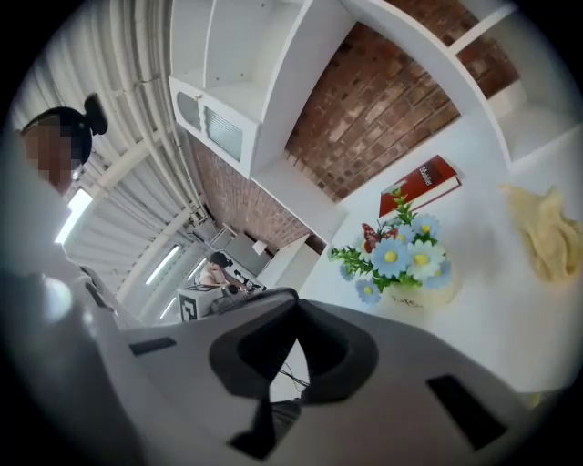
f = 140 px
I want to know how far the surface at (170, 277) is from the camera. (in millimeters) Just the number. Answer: 3283
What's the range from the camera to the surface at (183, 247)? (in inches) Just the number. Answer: 134.6
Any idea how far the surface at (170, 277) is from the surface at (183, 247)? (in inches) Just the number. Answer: 43.5
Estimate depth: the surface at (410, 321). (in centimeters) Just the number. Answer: 16.7
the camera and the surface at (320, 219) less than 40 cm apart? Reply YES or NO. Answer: NO.
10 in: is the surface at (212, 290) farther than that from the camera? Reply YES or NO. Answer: NO.
